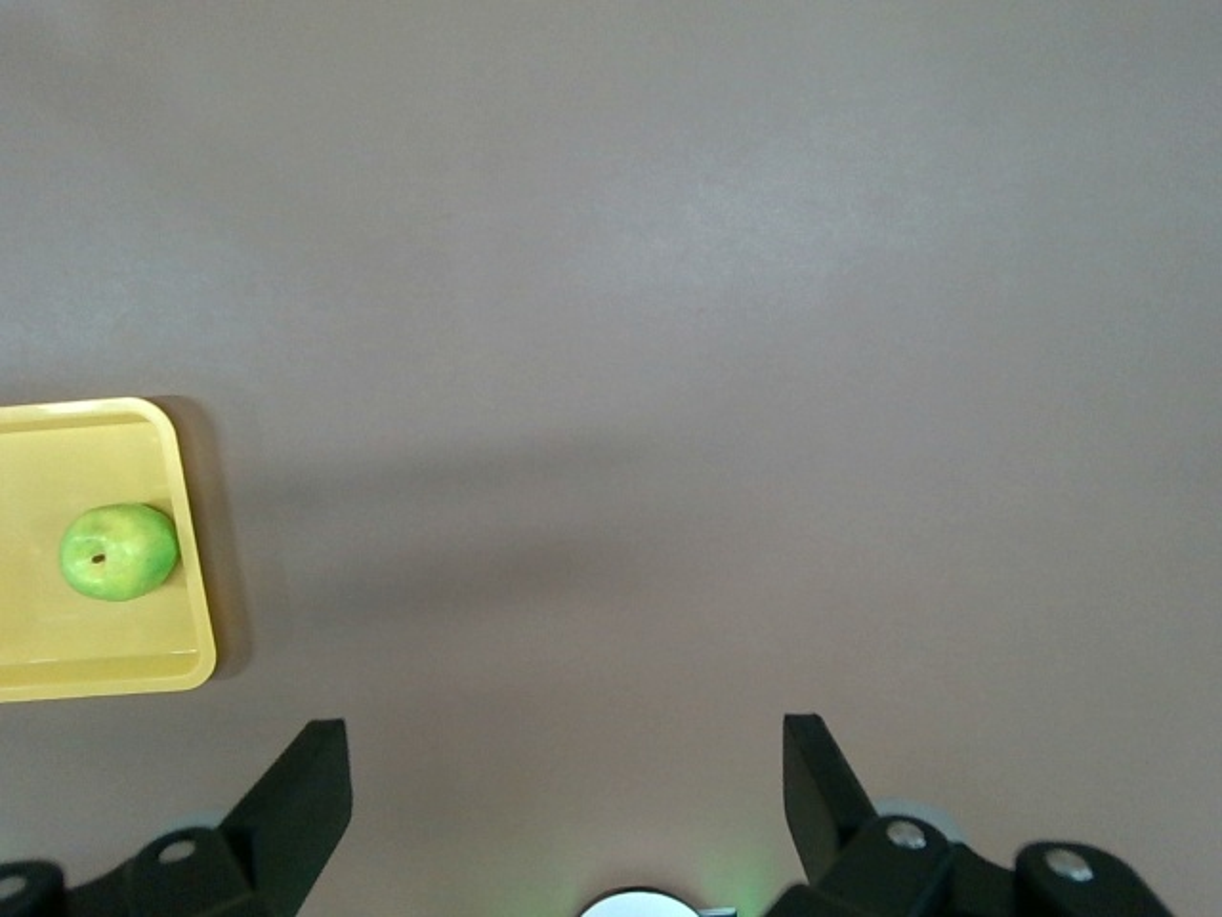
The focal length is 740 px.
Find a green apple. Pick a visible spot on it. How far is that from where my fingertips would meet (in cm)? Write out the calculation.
Where the fingertips would meet: pixel (567, 730), depth ≈ 16.4 cm
Green apple: pixel (121, 549), depth ≈ 59.3 cm
Forward = object depth - fingertip depth = 59.3 - 16.4 = 42.9 cm
Right of the fingertips ≈ -39.0 cm
Down from the fingertips ≈ 1.1 cm
Straight-line distance = √(forward² + right² + down²) = √(42.9² + (-39.0)² + 1.1²) = 58.0 cm
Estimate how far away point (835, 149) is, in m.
0.58
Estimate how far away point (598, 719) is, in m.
0.68
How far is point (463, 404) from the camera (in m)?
0.63
